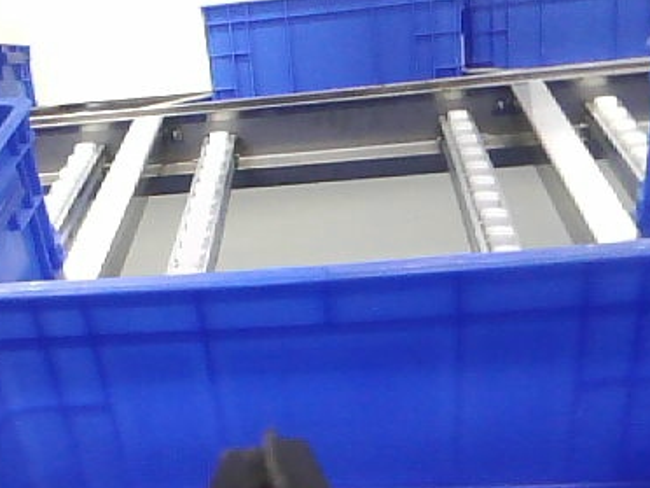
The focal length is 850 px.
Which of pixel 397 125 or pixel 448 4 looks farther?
pixel 448 4

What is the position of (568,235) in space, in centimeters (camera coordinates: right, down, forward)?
(22.8, -0.8, 82.9)

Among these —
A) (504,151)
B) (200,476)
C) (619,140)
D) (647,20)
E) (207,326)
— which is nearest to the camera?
(207,326)

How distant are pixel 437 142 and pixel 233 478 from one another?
3.327 feet

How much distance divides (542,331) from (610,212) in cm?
34.2

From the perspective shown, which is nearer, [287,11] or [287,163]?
[287,163]

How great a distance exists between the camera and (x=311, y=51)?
1.405 metres

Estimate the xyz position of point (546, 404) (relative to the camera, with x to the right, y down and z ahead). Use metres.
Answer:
(0.122, 0.090, 0.486)

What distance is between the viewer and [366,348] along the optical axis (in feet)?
1.531

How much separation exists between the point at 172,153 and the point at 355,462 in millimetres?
670

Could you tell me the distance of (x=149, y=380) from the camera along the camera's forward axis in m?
0.479

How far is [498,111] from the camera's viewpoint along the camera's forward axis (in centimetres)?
107.8

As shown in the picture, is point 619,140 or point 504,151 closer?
point 619,140

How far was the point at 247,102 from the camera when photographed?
43.27 inches

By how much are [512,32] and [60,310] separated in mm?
1365

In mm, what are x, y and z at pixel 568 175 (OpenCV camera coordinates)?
(231, -64, 841)

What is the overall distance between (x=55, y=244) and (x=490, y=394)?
449mm

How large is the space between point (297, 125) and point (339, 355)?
2.143 feet

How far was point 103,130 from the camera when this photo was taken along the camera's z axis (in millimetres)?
1088

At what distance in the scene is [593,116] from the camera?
3.413 feet

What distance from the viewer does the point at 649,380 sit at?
18.83 inches

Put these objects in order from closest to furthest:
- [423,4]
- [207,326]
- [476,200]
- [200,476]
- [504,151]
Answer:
[207,326]
[200,476]
[476,200]
[504,151]
[423,4]

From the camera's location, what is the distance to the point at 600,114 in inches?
40.45
